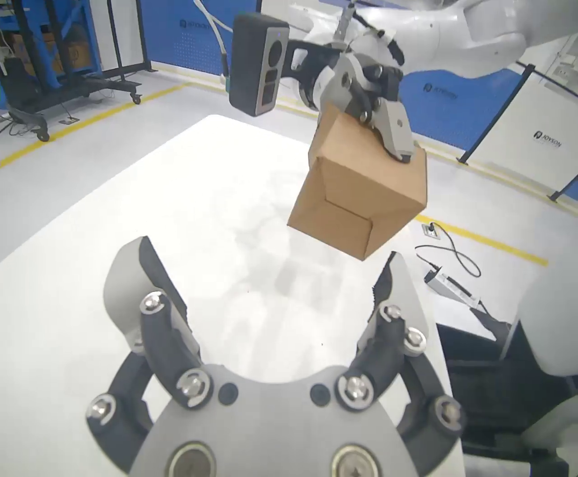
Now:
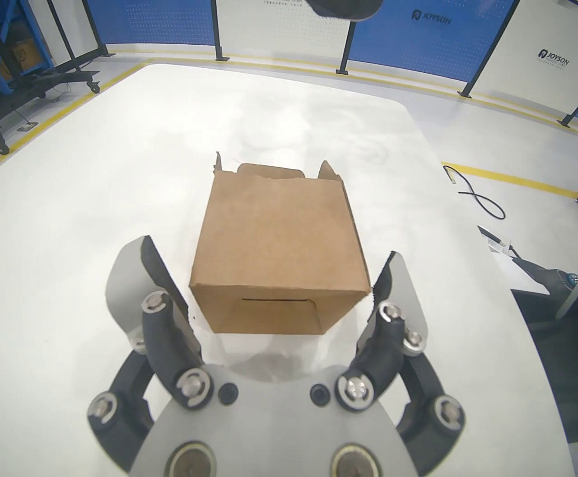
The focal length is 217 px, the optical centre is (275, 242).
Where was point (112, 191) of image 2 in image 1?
[196, 212]
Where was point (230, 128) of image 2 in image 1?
[269, 180]
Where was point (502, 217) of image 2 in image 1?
[478, 274]
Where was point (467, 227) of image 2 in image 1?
[413, 272]
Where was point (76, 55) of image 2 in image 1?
[123, 64]
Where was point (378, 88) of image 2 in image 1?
hidden
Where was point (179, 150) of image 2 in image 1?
[236, 191]
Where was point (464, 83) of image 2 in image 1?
[463, 151]
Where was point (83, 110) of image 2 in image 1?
[167, 146]
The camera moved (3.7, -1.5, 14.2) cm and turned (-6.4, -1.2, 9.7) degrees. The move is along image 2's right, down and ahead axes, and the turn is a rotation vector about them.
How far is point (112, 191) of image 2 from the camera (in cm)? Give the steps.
In image 1: (196, 212)
Lens distortion: too large to triangulate
Depth by eye ≈ 22.6 cm
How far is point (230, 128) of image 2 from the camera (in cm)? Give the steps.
In image 1: (269, 180)
Lens distortion: small
Corrected for the turn = (269, 180) rotated by (6.4, 1.2, -9.7) degrees = (261, 155)
Shift in x = 261 - 230 = 31 px
Pixels from centre = 261 - 275 = -14 px
Depth = (focal length · move right - pixels from centre · move ahead) / shift = (217 · 3.7 - (-14) · 14.2) / 31 = (802.9 - (-198.8)) / 31 = 1001.7 / 31 = 32.3 cm
